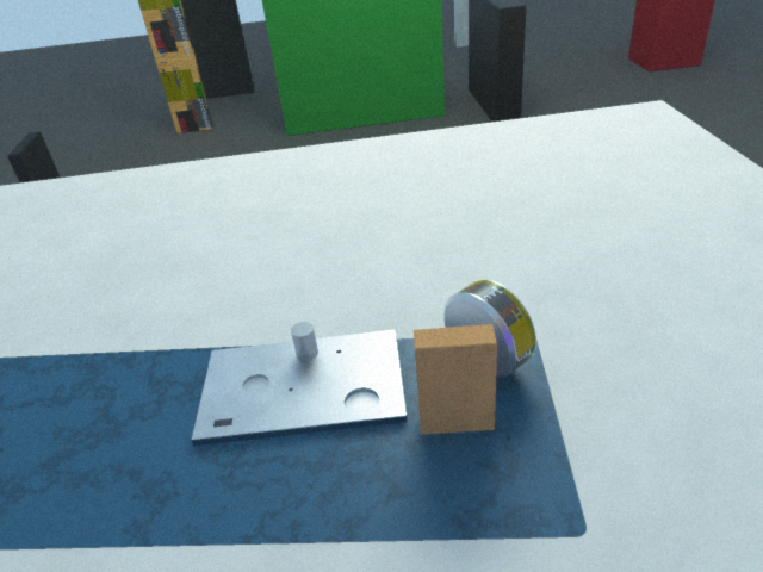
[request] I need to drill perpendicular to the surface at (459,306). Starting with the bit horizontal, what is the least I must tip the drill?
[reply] Approx. 0 deg
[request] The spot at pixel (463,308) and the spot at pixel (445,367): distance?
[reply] Approx. 0.083 m
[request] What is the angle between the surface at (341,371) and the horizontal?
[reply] Approx. 0 deg
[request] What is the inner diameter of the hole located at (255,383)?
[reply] Approx. 0.024 m
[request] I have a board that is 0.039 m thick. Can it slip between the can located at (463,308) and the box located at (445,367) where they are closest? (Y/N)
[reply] N
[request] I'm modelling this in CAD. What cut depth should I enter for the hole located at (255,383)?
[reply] Approx. 0.003 m
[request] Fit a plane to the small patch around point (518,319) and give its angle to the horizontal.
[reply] Approx. 48 deg
